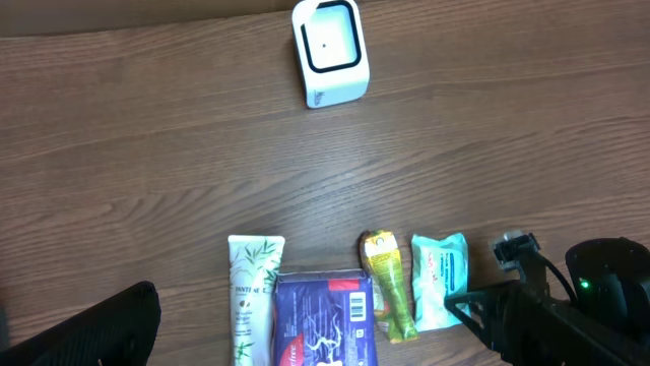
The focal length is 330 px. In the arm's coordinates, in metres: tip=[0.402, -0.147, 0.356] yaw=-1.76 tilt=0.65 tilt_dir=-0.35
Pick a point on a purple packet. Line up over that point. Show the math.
Purple packet: at (323, 299)
Going straight down, the gripper lands at: (291, 256)
Error right in the image ≈ 0.038 m
Error up in the image ≈ -0.048 m
Image right, in the arm's axes = (cos(yaw), sin(yaw)) = (cos(-1.76), sin(-1.76)) = (-0.188, -0.982)
Image up, in the arm's axes = (-sin(yaw), cos(yaw)) = (0.982, -0.188)
Move = error right · image right + error up · image up = 0.038 · (-0.188, -0.982) + (-0.048) · (0.982, -0.188) = (-0.054, -0.028) m
Goal = tip + move = (0.402, -0.147) + (-0.054, -0.028) = (0.348, -0.175) m
Length of the move = √((-0.054)² + (-0.028)²) = 0.061 m
Lined up already (within 0.02 m)? 0.061 ≥ 0.02, so no
